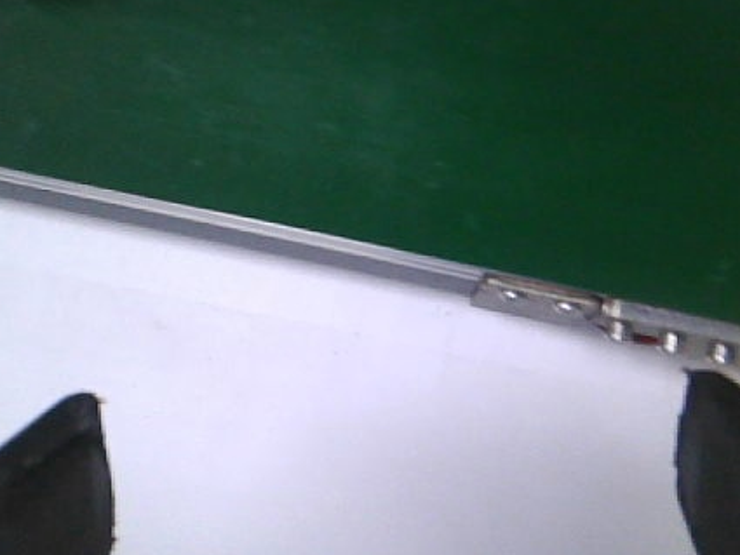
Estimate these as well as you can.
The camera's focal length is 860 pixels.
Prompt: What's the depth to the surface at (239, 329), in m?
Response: approx. 0.307 m

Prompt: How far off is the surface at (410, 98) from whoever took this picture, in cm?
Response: approx. 24.2 cm

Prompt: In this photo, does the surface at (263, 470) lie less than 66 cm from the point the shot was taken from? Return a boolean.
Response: true

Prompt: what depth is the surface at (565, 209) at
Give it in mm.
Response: approx. 237 mm

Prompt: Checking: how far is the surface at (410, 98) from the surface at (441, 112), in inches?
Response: approx. 0.4 in

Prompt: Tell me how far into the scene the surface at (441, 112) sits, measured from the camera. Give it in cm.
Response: approx. 24.1 cm

